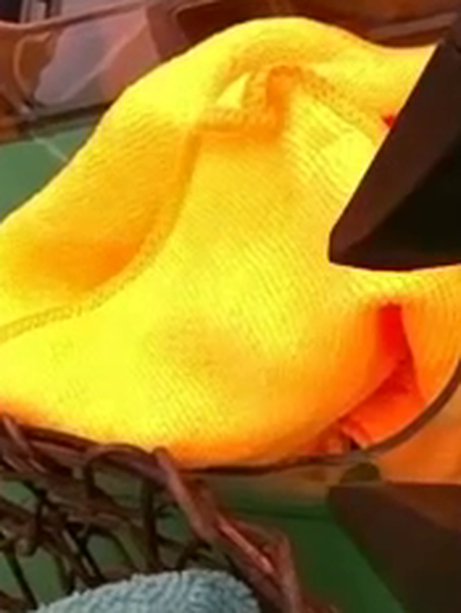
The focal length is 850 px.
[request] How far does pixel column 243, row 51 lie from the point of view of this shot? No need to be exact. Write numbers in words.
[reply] nine inches
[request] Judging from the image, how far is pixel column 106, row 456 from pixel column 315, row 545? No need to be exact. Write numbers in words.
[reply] four inches
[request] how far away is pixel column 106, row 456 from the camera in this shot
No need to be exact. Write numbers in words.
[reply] eight inches
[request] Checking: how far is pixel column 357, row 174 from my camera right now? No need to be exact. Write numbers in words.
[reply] seven inches
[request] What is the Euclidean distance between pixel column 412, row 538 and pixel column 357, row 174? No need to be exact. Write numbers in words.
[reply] five inches
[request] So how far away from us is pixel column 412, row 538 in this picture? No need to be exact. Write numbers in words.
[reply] three inches
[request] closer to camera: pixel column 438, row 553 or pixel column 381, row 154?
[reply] pixel column 438, row 553
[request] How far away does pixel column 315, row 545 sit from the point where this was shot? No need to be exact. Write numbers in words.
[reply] eleven inches
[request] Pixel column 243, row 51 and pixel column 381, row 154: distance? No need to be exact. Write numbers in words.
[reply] six inches
